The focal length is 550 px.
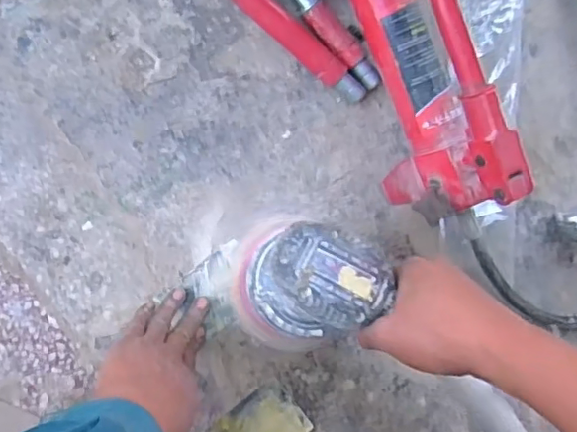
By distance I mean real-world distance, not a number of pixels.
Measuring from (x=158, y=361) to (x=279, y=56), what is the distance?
1.198ft

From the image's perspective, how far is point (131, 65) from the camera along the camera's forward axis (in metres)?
0.58

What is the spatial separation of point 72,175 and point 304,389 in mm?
353

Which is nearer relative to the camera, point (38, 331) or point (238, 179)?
point (38, 331)

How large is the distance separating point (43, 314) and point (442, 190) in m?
0.44

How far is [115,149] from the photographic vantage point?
1.873 feet

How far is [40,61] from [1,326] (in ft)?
0.94

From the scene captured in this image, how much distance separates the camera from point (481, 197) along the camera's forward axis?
2.065 feet

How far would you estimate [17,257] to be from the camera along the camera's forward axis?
0.54m

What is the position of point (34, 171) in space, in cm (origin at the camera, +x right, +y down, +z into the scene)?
(-27.2, -4.8, 54.4)

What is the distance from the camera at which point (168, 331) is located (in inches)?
21.56

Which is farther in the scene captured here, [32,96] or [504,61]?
[504,61]

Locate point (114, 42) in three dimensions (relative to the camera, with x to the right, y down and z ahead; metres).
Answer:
(-0.192, -0.190, 0.575)

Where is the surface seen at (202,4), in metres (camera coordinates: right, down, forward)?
(-0.101, -0.236, 0.609)

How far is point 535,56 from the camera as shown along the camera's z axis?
2.443 ft

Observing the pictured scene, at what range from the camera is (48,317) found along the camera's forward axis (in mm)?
547

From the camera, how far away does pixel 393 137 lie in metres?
0.69

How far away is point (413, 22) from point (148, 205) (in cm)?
32.9

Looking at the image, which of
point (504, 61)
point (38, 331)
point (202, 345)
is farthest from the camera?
point (504, 61)

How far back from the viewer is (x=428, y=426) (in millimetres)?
696

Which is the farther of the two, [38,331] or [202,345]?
[202,345]

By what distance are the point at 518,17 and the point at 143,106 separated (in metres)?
0.46

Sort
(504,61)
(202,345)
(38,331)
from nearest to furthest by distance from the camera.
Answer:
(38,331)
(202,345)
(504,61)
